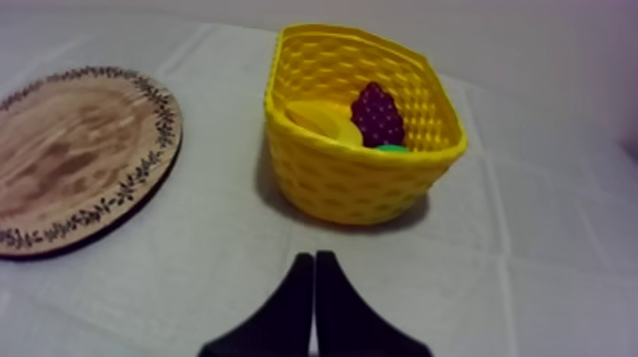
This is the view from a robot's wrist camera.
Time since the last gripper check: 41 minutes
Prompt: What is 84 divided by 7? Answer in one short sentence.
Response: 84 divided by 7 is 12.

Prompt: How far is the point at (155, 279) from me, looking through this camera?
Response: I'd estimate 0.258 meters.

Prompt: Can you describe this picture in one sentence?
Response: A yellow woven-look basket holding a purple bunch of grapes and some yellow and green items sits on a white cloth beside a round wooden board with a leafy border, with dark gripper fingers at the bottom.

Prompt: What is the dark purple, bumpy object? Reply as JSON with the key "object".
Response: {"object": "bunch of grapes"}

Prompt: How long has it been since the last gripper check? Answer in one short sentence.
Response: It has been 41 minutes.

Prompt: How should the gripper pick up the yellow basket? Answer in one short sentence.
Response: Grip it gently by the rim and keep it level so nothing falls out.

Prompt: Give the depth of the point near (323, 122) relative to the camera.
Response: Looks like 0.434 meters.

